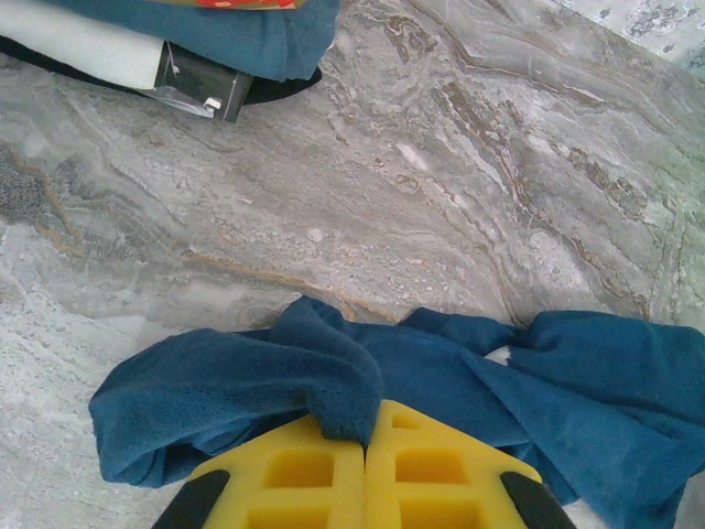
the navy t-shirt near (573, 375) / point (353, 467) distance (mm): 324
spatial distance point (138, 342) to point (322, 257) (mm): 129
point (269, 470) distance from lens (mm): 68
